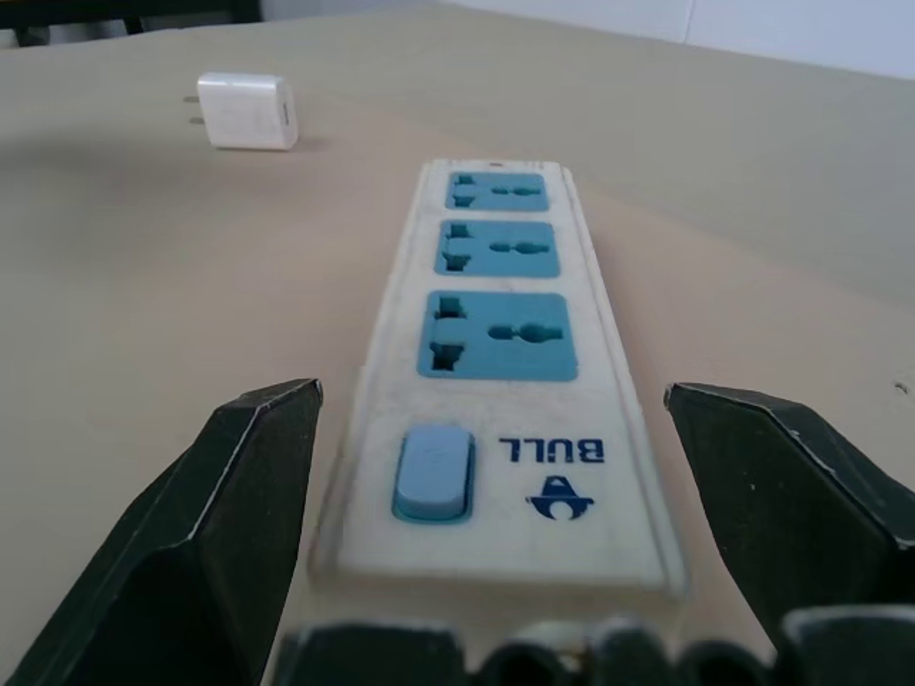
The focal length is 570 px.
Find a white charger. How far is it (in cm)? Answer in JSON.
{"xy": [248, 109], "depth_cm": 29.4}
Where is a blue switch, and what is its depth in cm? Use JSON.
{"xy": [433, 472], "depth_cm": 8.5}
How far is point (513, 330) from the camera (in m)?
0.125
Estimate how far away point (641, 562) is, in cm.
7.6
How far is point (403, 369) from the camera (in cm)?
11.0
